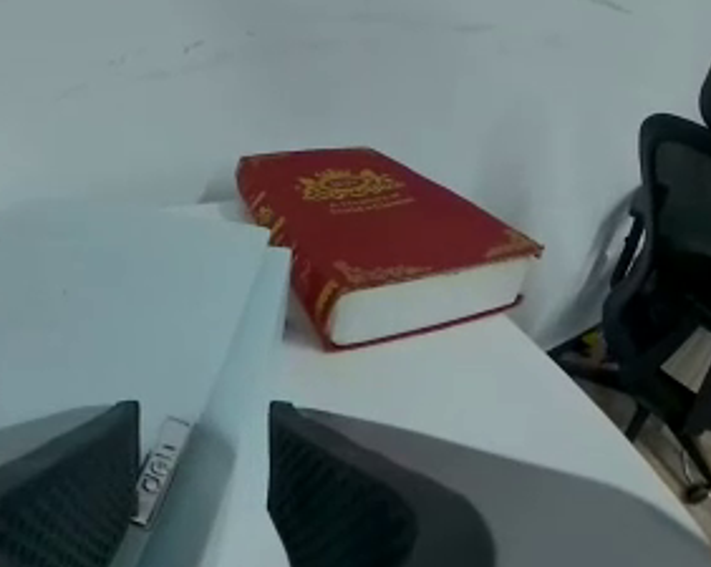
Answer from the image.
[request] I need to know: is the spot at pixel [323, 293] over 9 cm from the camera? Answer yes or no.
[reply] Yes.
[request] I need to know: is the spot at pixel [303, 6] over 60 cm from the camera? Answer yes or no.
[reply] No.
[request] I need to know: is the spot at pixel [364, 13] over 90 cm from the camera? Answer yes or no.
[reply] No.
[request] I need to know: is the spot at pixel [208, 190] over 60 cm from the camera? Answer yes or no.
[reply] No.
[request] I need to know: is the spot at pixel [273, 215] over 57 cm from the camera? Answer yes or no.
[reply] No.
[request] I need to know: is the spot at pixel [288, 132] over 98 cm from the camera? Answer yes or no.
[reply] No.
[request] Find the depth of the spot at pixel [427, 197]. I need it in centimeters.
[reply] 35.0 cm.
